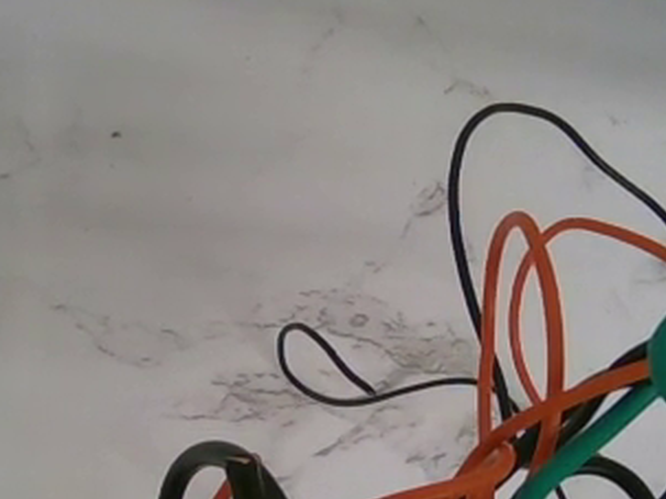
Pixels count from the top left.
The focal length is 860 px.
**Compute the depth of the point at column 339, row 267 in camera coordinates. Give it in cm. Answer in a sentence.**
From the viewpoint of this photo, the point at column 339, row 267 is 25.4 cm away.

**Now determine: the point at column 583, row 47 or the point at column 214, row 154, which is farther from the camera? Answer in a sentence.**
Between the point at column 583, row 47 and the point at column 214, row 154, the one lying at greater depth is the point at column 583, row 47.

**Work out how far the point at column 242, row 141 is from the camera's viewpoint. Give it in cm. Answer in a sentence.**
The point at column 242, row 141 is at a depth of 25.2 cm.

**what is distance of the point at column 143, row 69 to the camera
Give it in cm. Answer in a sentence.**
The point at column 143, row 69 sits 24.6 cm from the camera.

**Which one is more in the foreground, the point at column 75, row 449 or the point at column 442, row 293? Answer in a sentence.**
In this photo, of the point at column 75, row 449 and the point at column 442, row 293, the one closer to the camera is the point at column 75, row 449.

